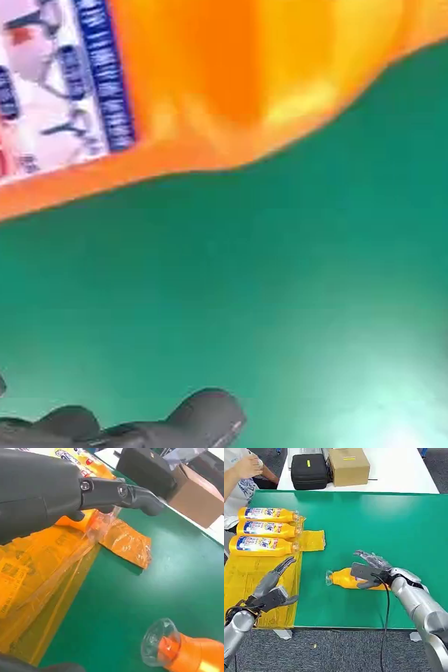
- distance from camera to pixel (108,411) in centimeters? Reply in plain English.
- Roughly 29.7 centimetres.
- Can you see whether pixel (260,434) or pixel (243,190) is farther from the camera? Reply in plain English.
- Pixel (260,434).
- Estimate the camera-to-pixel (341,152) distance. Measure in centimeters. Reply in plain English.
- Close to 23.3 centimetres.
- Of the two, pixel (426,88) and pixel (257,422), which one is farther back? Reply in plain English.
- Pixel (257,422) lies farther out.
